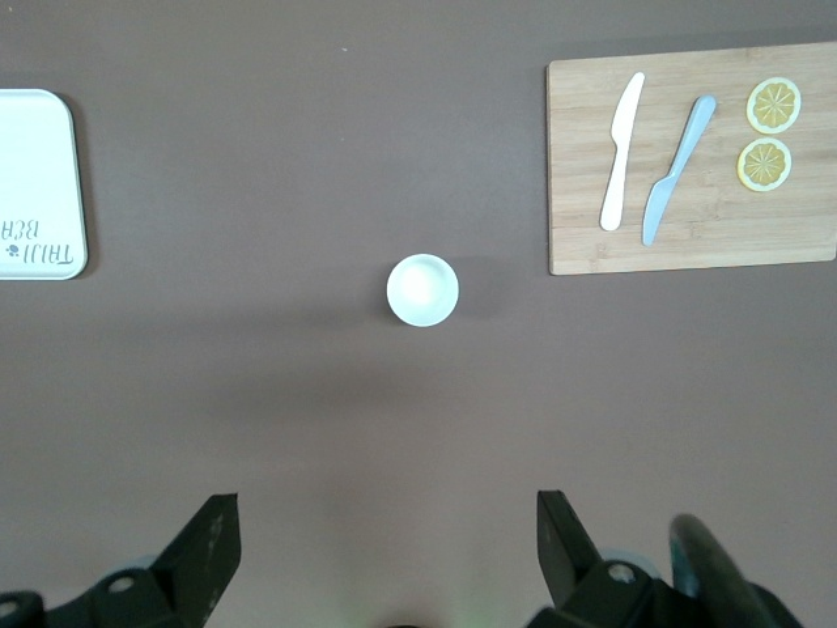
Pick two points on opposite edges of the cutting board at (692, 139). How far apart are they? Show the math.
Real size ~ 24.0 cm
Edge pixels: (688, 53), (699, 267)
Size in pixels = sqrt((699 - 688)**2 + (267 - 53)**2) = 214 px
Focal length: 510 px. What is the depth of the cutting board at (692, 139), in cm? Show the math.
Distance from the camera = focal length * real size / size in pixels = 510 * 24.0 / 214 = 57.2 cm
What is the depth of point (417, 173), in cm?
59.7
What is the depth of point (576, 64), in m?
0.563
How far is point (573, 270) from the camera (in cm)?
59.5
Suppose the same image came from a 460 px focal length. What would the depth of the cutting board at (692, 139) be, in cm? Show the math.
Distance from the camera = focal length * real size / size in pixels = 460 * 24.0 / 214 = 51.6 cm
